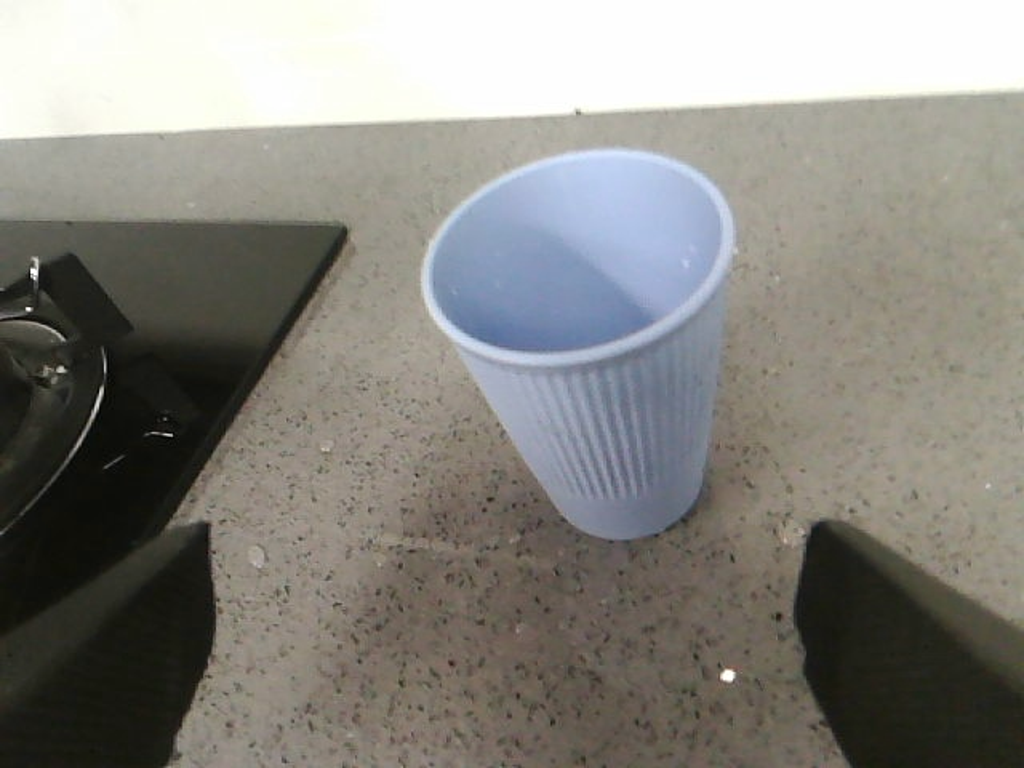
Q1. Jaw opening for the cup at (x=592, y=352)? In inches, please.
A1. Roughly 3.0 in

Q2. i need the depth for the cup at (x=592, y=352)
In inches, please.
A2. Roughly 7.1 in

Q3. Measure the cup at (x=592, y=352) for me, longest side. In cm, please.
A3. Roughly 10.8 cm

